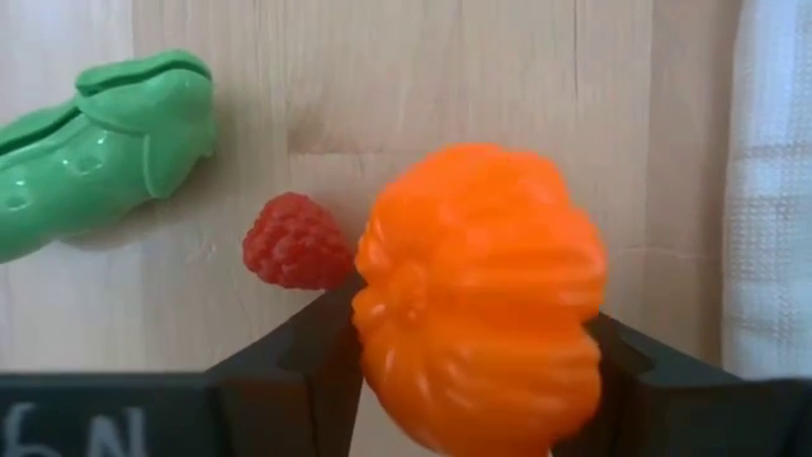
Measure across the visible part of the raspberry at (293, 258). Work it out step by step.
True size ~ 2.2 cm
Edges: (276, 285), (326, 210)
Size in the image = sqrt((326 - 276)**2 + (285 - 210)**2) = 90 px
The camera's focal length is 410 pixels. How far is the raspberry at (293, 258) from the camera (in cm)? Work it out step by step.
Distance = focal length * true size / size in the image = 410 * 2.2 / 90 = 10.0 cm
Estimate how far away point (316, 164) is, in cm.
11.6
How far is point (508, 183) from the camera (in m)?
0.072
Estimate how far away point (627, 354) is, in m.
0.064
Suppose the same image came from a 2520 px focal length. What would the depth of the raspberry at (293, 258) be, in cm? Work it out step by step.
Distance = focal length * true size / size in the image = 2520 * 2.2 / 90 = 61.6 cm
